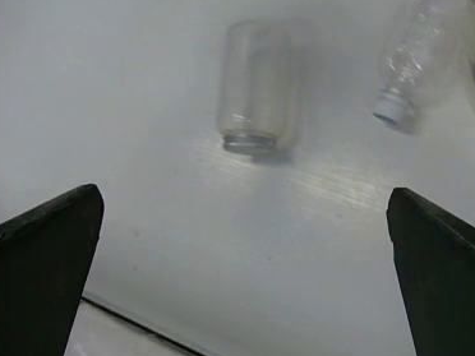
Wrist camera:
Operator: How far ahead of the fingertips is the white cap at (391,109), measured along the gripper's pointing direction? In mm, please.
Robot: ~225 millimeters
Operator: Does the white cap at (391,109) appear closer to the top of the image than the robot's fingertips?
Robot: yes
